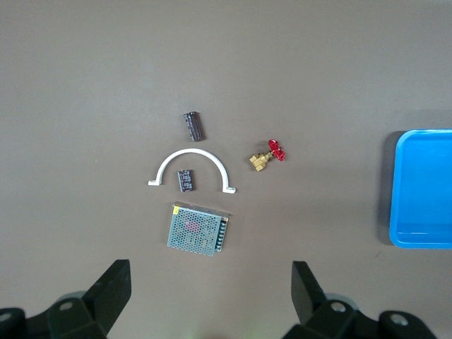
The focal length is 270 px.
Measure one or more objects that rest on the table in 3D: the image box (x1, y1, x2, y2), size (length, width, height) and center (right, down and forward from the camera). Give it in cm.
- black cylindrical capacitor: [184, 112, 205, 141]; [6.4, 3.0, 2.6]; [-6.8, -9.5, 61.2] cm
- brass valve: [249, 139, 285, 172]; [7.0, 4.7, 4.3]; [8.8, -3.1, 60.2] cm
- metal power supply: [167, 202, 229, 256]; [12.5, 10.9, 3.4]; [-6.4, 13.7, 63.9] cm

